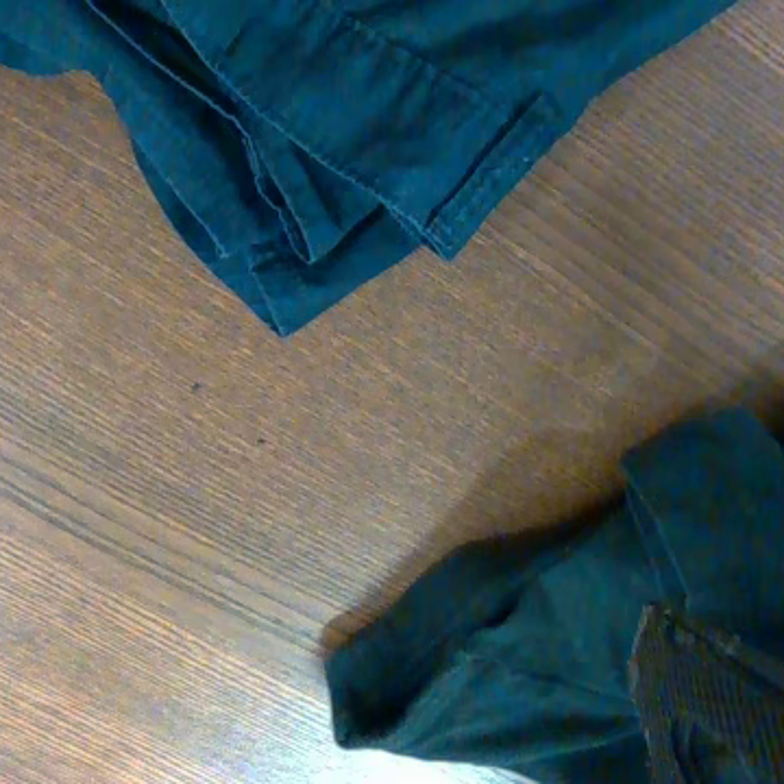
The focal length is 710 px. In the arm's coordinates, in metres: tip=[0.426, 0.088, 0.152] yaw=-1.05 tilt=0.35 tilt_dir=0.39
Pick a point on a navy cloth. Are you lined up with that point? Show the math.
Navy cloth: pixel (343, 120)
Going straight down, the gripper lands at: (269, 439)
Error right in the picture ≈ 0.020 m
Error up in the picture ≈ 0.101 m
Picture right, in the arm's axes = (cos(yaw), sin(yaw)) = (cos(-1.05), sin(-1.05)) = (0.498, -0.867)
Picture up, in the arm's axes = (-sin(yaw), cos(yaw)) = (0.867, 0.498)
Move = error right * picture right + error up * picture up = 0.020 * (0.498, -0.867) + 0.101 * (0.867, 0.498) = (0.098, 0.033) m
New position = tip + move = (0.426, 0.088) + (0.098, 0.033) = (0.524, 0.121) m
Distance to move = sqrt(0.098^2 + 0.033^2) = 0.103 m
Lined up (within 0.02 m)? 0.103 >= 0.02, so no
